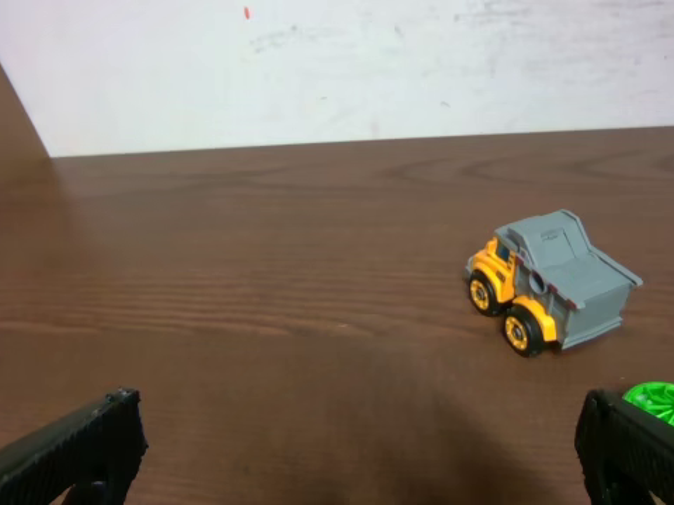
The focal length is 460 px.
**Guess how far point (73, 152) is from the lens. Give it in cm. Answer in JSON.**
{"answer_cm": 69}

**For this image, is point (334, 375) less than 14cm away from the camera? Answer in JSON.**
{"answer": false}

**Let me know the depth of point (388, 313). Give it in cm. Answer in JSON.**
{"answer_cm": 34}

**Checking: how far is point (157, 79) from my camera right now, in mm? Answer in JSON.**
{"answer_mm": 601}

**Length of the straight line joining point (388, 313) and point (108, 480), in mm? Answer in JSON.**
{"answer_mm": 270}

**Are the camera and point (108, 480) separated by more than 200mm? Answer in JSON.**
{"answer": false}

